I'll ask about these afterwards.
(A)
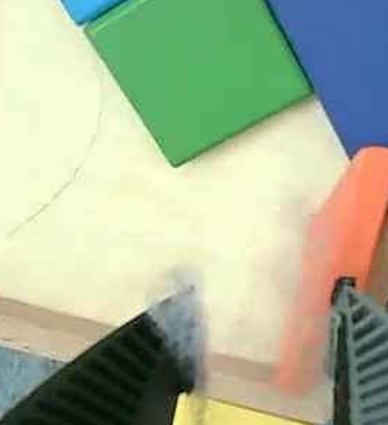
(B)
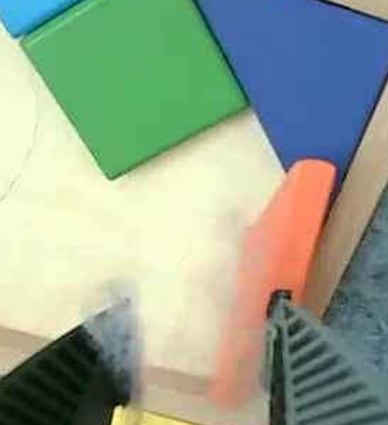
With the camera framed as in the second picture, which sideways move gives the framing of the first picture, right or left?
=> left
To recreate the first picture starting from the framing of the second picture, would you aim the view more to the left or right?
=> left
